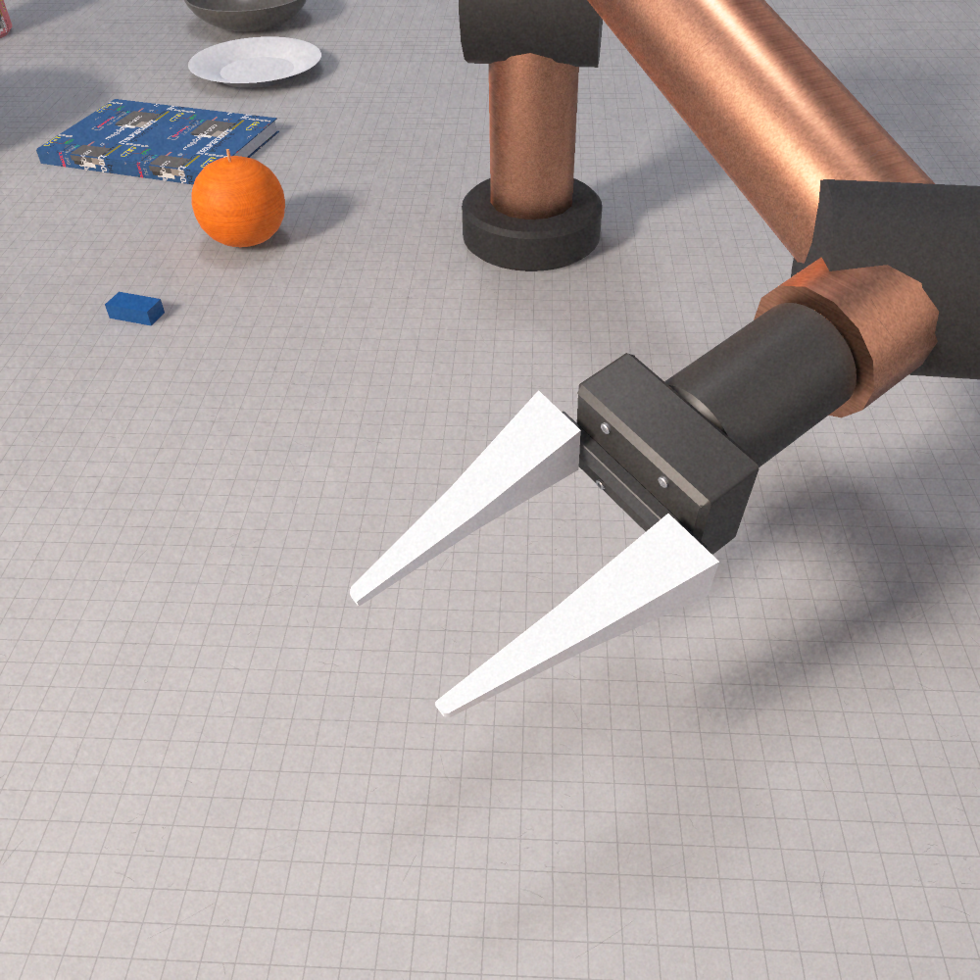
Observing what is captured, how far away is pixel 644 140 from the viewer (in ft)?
3.071

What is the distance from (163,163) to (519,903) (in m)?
0.762

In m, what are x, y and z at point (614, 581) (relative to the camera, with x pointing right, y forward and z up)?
(0.048, 0.355, -0.035)

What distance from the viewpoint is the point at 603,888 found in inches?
15.43

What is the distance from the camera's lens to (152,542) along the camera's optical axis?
0.542m

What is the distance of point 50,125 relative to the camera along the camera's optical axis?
98.7cm

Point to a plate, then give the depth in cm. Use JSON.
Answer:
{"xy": [255, 61], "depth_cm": 110.7}

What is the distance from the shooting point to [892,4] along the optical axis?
1237 mm

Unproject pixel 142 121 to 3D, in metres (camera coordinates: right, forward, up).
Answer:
(-0.358, 0.956, 0.380)

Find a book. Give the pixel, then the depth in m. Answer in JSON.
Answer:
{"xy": [156, 140], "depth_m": 0.920}

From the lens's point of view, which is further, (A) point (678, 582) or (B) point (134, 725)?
(B) point (134, 725)

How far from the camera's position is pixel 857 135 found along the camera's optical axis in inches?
17.26

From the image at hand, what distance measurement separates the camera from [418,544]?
37.5cm

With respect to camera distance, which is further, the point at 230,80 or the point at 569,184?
the point at 230,80

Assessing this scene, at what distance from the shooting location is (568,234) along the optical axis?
737 millimetres

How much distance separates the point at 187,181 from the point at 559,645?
709 mm

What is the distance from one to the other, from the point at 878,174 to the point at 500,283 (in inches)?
14.12

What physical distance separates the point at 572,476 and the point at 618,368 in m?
0.195

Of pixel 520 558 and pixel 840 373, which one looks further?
pixel 520 558
